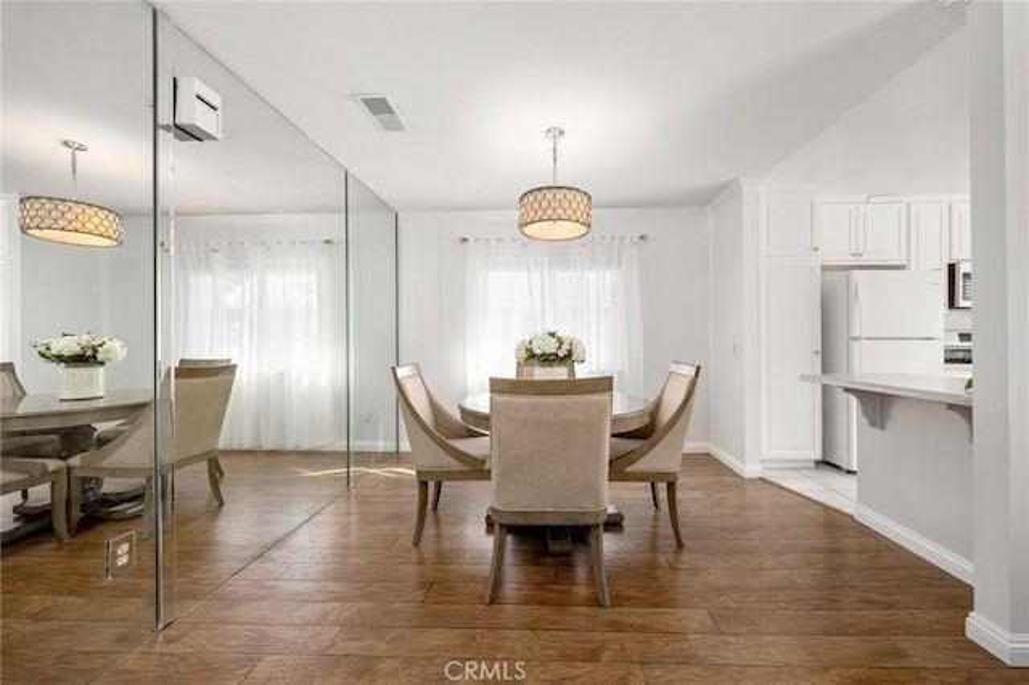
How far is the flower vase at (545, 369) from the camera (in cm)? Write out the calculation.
Endpoints: (515, 371), (575, 370)
Physical size ≈ 36.9 cm
Size in the image = √((575 − 515)² + (371 − 370)²) = 60 px
Focal length ≈ 520 px
Depth = focal length × physical size / size in the image = 520 × 36.9 / 60 = 319.8 cm
